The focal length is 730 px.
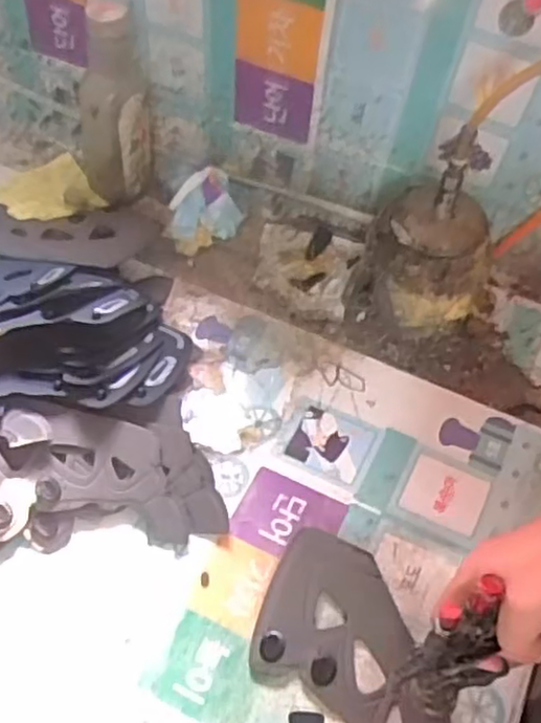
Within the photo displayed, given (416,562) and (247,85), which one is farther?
(247,85)

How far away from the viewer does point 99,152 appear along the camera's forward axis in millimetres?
799

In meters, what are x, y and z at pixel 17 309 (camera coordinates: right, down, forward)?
(-0.230, -0.047, 0.660)

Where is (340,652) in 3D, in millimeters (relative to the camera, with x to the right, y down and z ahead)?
(55, 226, 557)

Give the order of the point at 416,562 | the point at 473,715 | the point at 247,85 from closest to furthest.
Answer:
the point at 473,715, the point at 416,562, the point at 247,85

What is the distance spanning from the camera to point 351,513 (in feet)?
2.06

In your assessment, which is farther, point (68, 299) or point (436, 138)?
point (436, 138)

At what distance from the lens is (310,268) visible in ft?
2.63

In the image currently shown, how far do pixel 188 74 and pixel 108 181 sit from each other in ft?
0.47

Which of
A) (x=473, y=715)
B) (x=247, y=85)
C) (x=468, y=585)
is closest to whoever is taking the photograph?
(x=468, y=585)

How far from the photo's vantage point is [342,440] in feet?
2.22

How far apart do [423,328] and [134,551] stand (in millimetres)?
354

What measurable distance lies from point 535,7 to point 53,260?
0.49 m

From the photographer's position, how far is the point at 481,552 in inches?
17.99

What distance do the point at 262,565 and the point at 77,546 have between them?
0.513 ft

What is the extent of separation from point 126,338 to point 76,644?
0.28 meters

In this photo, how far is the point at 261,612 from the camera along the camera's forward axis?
571 millimetres

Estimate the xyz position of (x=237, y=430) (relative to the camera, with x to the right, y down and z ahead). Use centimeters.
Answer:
(-3.1, 6.4, 67.7)

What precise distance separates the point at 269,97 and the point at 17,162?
0.33 metres

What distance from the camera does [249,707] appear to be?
535mm

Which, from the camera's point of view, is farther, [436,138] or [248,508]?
[436,138]

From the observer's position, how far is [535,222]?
73.6 cm

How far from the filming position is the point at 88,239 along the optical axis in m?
0.78
